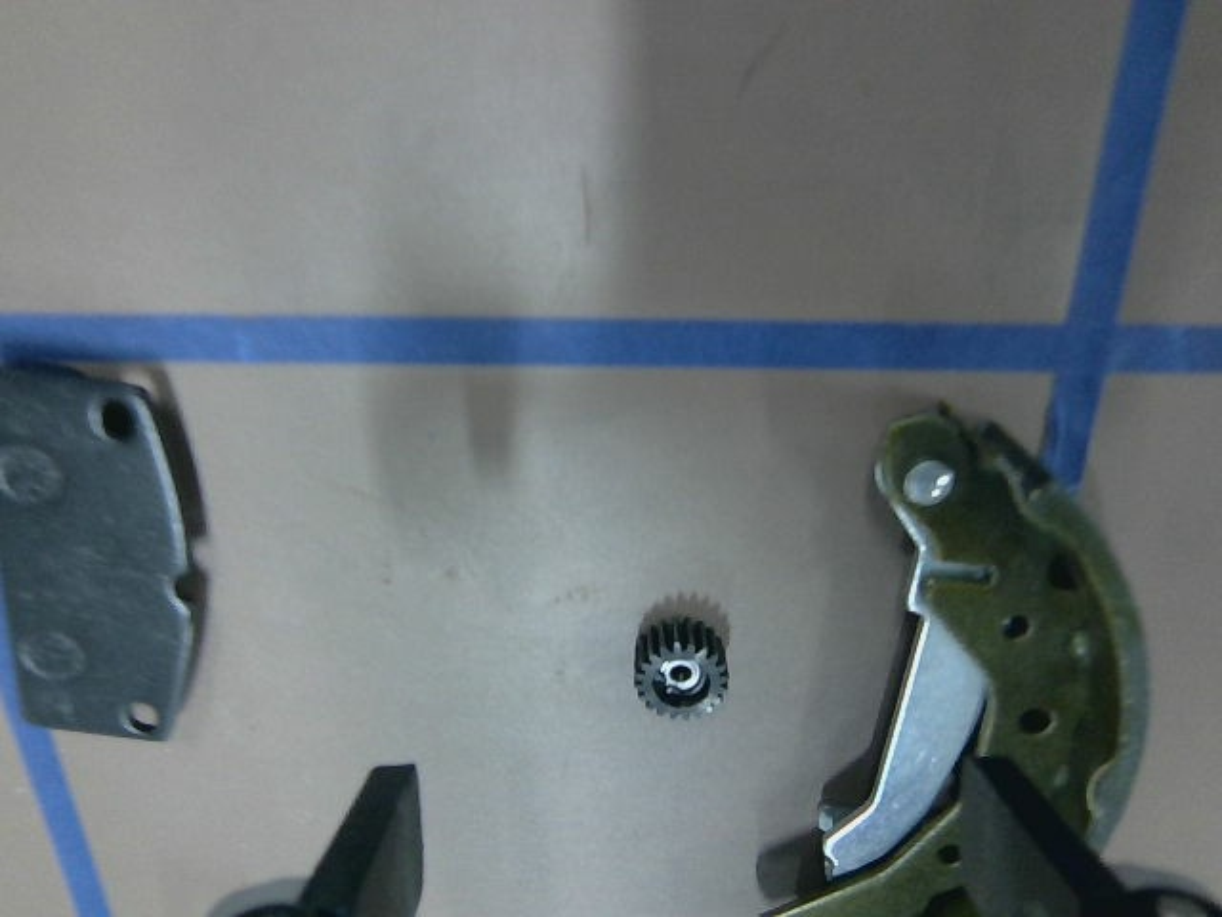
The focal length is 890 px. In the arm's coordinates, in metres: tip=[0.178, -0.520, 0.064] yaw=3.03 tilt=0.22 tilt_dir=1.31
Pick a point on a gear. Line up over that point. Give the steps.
Gear: at (680, 667)
Going straight down, the gripper lands at: (677, 651)
Error right in the image: about 0.001 m
Error up in the image: about -0.006 m
Image right, in the arm's axes = (cos(yaw), sin(yaw)) = (cos(3.03), sin(3.03)) = (-0.994, 0.111)
Image up, in the arm's axes = (-sin(yaw), cos(yaw)) = (-0.111, -0.994)
Move = error right * image right + error up * image up = 0.001 * (-0.994, 0.111) + (-0.006) * (-0.111, -0.994) = (0.000, 0.006) m
New position = tip + move = (0.178, -0.520) + (0.000, 0.006) = (0.178, -0.514) m
Length of the move = sqrt(0.000^2 + 0.006^2) = 0.006 m
Already lined up (within 0.02 m)? 0.006 < 0.02, so yes
